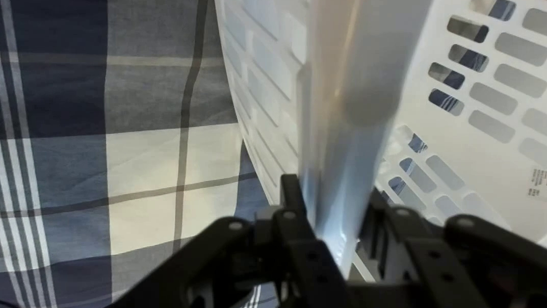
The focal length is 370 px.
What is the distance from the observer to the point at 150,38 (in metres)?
0.305

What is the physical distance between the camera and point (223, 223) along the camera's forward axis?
12.0 centimetres

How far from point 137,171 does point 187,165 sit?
2.18 inches

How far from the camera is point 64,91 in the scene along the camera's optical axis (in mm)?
295

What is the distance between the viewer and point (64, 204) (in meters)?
0.359

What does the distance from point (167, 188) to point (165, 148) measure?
2.30 inches

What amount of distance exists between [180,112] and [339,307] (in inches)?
12.49

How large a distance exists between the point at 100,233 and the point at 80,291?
0.309 feet

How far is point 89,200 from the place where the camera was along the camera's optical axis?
373 millimetres

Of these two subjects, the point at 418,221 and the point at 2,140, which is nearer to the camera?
the point at 418,221

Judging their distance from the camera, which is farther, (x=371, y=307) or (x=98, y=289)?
(x=98, y=289)

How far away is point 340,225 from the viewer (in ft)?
0.479

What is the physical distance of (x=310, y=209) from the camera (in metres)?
0.149

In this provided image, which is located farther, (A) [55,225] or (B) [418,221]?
(A) [55,225]

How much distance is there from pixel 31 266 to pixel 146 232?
0.118 m

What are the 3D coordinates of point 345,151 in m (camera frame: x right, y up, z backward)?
(0.024, 0.001, -0.125)

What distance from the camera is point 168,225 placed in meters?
0.454

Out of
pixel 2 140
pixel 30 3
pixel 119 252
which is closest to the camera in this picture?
pixel 30 3

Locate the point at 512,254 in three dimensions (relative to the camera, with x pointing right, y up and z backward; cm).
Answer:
(6.7, -2.8, -10.8)

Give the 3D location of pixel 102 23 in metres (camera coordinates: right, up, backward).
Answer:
(-0.130, 0.099, -0.278)

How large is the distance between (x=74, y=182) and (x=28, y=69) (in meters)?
0.121

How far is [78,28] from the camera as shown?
0.272m

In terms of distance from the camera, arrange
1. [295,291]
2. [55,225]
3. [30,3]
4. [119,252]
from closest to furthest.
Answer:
[295,291] → [30,3] → [55,225] → [119,252]
